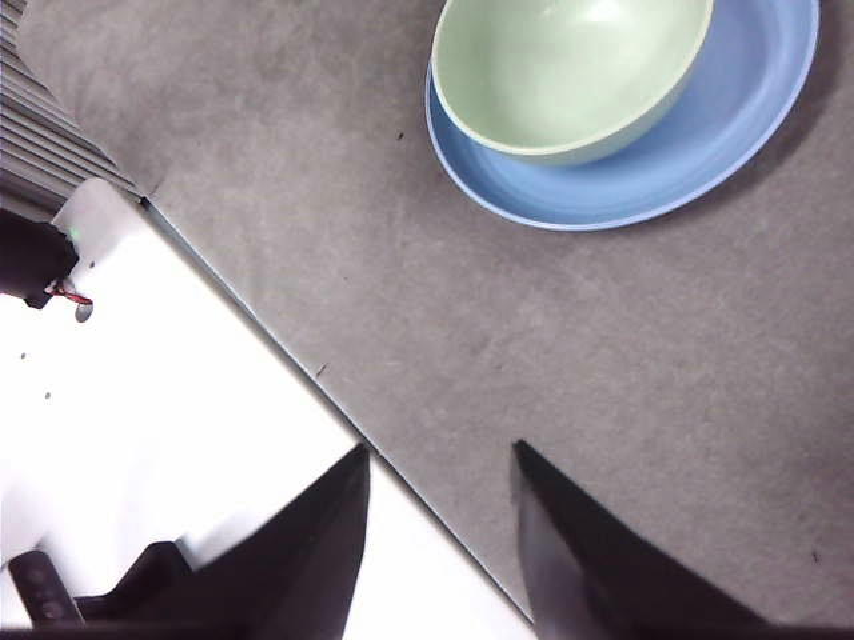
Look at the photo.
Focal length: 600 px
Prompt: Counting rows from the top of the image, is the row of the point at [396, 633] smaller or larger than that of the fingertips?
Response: Larger

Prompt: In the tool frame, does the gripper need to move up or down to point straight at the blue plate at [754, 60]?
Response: Up

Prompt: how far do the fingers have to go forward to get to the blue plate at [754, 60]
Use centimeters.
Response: ~22.6 cm

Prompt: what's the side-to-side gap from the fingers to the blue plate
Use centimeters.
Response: Right by 15.9 cm

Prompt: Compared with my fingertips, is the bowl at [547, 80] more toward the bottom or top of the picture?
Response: Top

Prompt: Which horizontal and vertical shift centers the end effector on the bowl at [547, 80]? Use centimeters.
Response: Right by 6.4 cm, up by 7.4 cm

